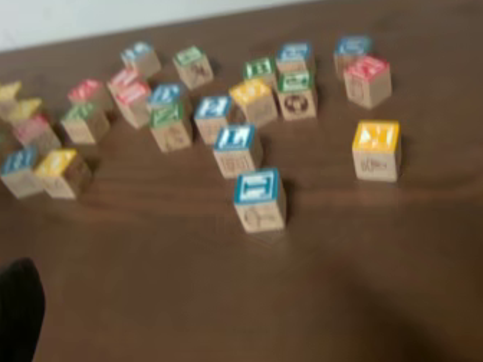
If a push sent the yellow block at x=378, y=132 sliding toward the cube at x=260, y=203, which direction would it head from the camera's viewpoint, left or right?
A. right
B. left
B. left
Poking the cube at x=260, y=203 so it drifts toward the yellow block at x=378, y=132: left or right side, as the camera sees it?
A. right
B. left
B. left
